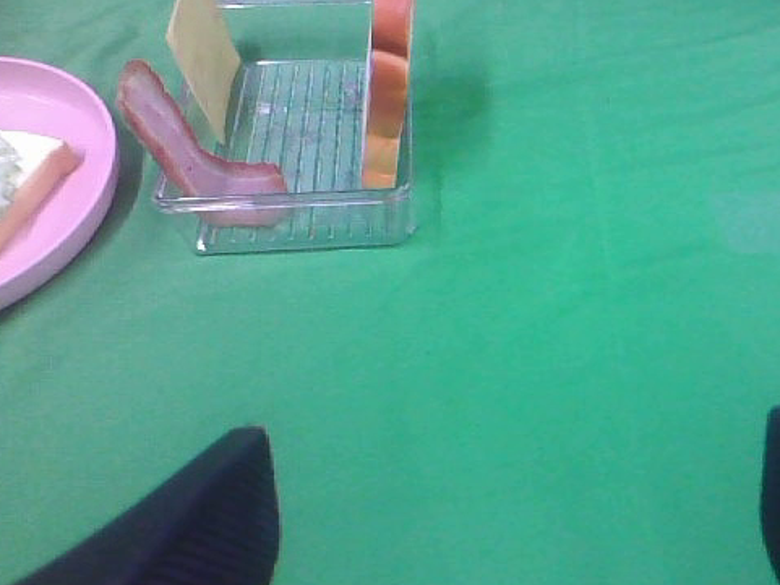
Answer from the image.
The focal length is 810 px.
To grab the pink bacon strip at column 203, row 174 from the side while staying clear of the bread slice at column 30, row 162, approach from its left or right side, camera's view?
right

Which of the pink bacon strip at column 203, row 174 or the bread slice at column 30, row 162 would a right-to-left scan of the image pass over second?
the bread slice

